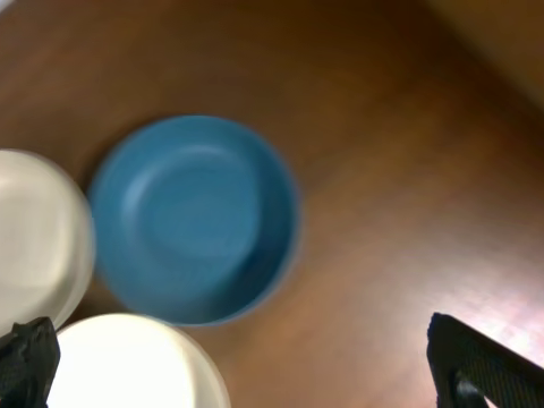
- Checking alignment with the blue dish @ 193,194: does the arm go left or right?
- left
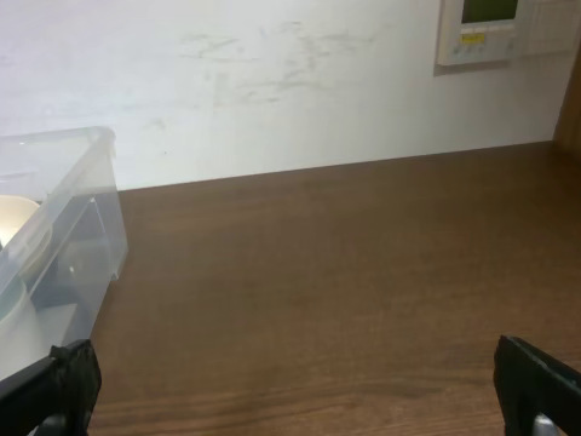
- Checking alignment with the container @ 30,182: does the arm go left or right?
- left
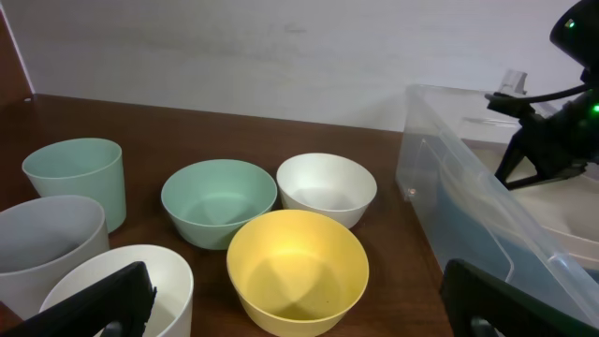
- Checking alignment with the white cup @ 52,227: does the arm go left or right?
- left
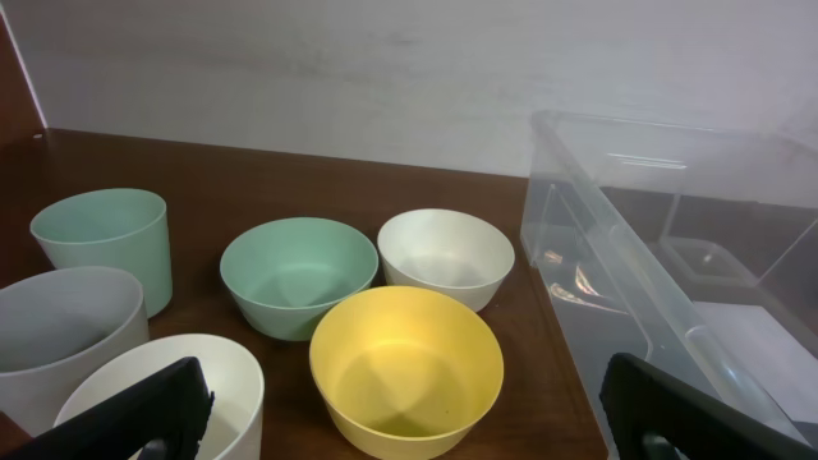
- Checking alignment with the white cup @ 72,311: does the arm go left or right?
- left
